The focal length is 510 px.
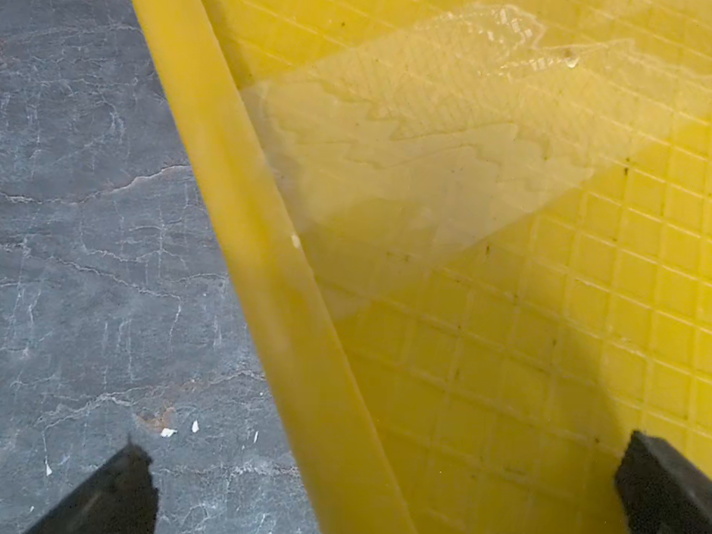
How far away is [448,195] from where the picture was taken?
11.1 cm

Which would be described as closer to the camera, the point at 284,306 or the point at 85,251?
the point at 284,306

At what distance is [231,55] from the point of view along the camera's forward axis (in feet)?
0.366

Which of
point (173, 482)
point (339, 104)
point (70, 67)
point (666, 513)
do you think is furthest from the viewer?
point (70, 67)

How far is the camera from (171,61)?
105mm

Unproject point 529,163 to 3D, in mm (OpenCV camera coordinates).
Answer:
(41, -23, 115)

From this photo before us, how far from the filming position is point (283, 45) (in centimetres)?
11.4

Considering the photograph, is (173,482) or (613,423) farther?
(173,482)

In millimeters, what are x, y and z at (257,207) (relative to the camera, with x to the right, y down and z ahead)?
(-19, -12, 100)

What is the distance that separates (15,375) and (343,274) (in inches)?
10.60

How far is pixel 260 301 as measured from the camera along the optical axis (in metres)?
0.097

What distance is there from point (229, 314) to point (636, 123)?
25.0 centimetres

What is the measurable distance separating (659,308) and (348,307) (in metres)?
0.069

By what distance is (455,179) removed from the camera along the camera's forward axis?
112mm

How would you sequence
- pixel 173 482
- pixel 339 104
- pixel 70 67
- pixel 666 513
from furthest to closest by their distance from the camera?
pixel 70 67 → pixel 173 482 → pixel 339 104 → pixel 666 513

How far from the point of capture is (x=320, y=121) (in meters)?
0.111

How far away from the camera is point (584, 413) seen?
4.11 inches

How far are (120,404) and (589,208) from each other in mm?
272

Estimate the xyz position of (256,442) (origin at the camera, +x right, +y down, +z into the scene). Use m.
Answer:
(-0.054, 0.088, 0.303)

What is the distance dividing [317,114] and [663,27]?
0.325 feet

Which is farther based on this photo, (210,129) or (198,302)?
(198,302)

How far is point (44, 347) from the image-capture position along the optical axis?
30.2 centimetres

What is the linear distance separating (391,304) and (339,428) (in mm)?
24
